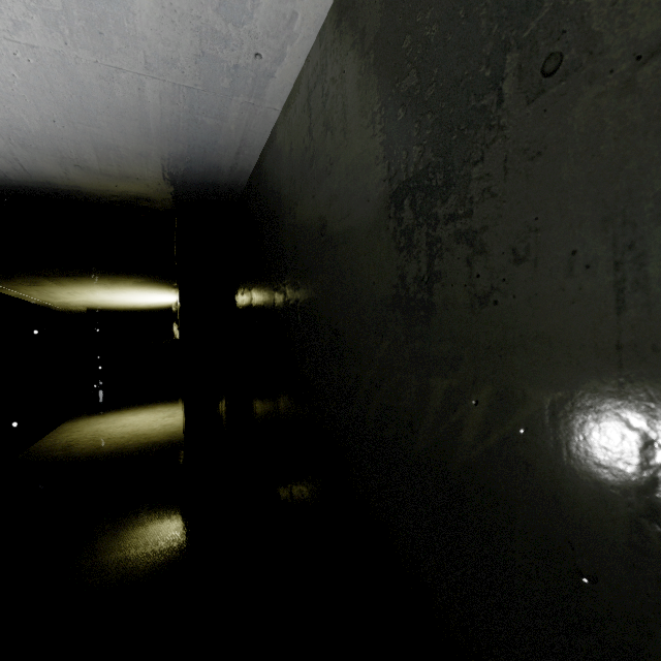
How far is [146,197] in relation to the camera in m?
3.18

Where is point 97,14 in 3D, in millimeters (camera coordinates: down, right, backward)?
(-1359, -1003, -1424)

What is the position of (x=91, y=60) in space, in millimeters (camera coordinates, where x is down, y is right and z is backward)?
(-1344, -1190, -1645)

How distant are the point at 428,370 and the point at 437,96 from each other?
76cm

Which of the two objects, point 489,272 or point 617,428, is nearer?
point 617,428

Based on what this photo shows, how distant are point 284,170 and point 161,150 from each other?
1090mm

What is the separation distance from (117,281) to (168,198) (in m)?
4.76

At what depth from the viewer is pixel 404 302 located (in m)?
1.06

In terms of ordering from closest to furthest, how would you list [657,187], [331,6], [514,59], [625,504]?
[657,187]
[625,504]
[514,59]
[331,6]

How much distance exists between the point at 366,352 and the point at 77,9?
6.18 ft

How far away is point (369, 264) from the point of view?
48.5 inches

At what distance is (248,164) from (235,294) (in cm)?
137

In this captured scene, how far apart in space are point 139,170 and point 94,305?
9.68 meters

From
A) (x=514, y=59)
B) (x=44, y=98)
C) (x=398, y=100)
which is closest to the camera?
(x=514, y=59)

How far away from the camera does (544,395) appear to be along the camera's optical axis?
67 centimetres

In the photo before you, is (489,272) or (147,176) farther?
(147,176)

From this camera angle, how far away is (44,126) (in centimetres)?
210

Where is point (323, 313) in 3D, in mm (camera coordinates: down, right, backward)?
(-83, -33, -1605)

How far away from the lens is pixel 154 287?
7.93 m

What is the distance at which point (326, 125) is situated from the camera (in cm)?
150

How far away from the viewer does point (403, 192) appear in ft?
3.42

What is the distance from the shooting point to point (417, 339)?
3.31 ft

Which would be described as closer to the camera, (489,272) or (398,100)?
(489,272)
